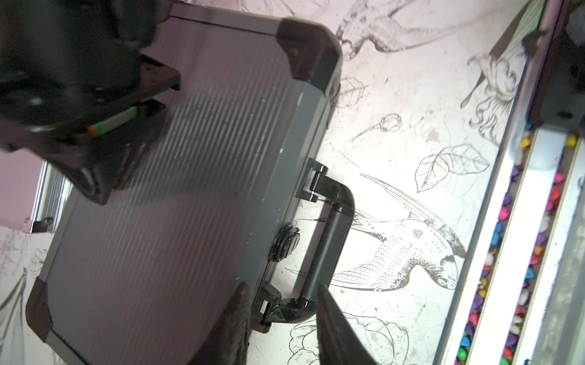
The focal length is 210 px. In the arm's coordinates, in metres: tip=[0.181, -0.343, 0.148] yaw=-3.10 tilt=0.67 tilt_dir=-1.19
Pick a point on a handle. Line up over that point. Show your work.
Handle: at (329, 240)
Where the gripper would land: (315, 246)
Gap right in the picture ≈ 0.016 m
Gap up in the picture ≈ 0.009 m
Picture right, in the arm's axes = (cos(yaw), sin(yaw)) = (cos(-3.10), sin(-3.10)) = (-0.999, -0.042)
Picture up, in the arm's axes = (-sin(yaw), cos(yaw)) = (0.042, -0.999)
Move = gap right * picture right + gap up * picture up = 0.016 * (-0.999, -0.042) + 0.009 * (0.042, -0.999) = (-0.016, -0.010) m
Goal = tip + move = (0.181, -0.343) + (-0.016, -0.010) = (0.165, -0.353) m
Length of the move = sqrt((-0.016)^2 + (-0.010)^2) = 0.019 m
Lined up before the move (within 0.02 m)? 0.019 < 0.02, so yes
